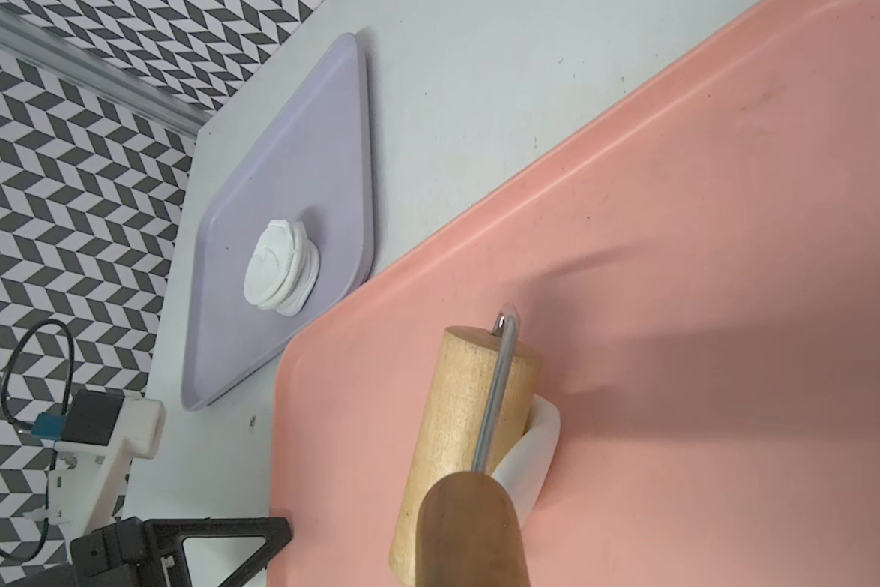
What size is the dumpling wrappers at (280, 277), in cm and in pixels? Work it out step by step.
True size ≈ 6.4 cm
Opposite edges: (272, 310), (296, 222)
Size in the image = sqrt((296 - 272)^2 + (310 - 222)^2) = 91 px
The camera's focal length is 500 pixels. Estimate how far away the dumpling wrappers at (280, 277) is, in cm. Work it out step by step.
Distance = focal length * true size / size in the image = 500 * 6.4 / 91 = 35.2 cm
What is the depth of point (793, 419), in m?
0.154
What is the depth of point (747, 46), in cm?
18.3
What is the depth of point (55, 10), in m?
0.569
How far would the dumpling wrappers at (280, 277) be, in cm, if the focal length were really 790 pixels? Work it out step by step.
Distance = focal length * true size / size in the image = 790 * 6.4 / 91 = 55.6 cm
